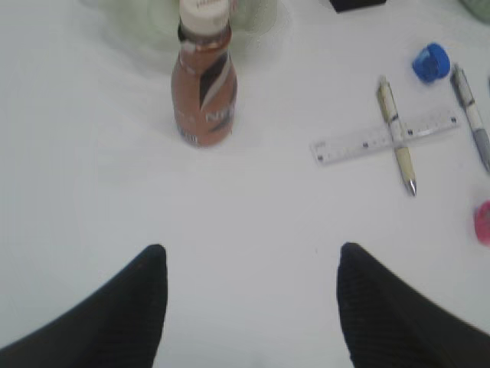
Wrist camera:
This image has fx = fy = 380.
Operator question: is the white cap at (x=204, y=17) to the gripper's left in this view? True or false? True
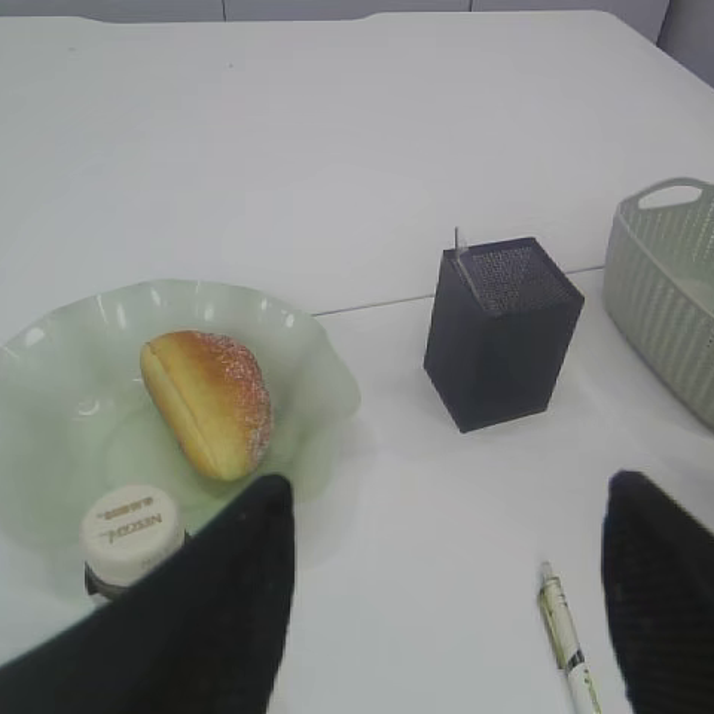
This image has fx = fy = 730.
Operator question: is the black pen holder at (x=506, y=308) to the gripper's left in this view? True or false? False
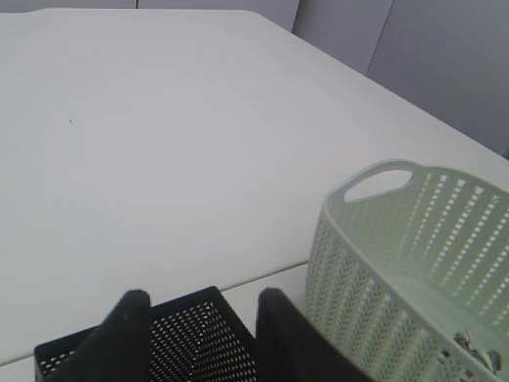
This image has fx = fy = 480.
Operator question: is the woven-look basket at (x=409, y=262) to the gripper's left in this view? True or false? False
